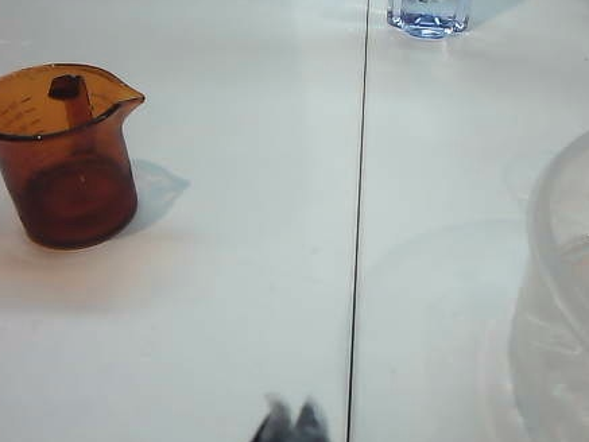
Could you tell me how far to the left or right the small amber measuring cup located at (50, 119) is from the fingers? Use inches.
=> left by 5.0
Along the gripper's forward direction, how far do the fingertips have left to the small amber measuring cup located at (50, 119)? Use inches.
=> 7.1
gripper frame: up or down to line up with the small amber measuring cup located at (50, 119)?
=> down
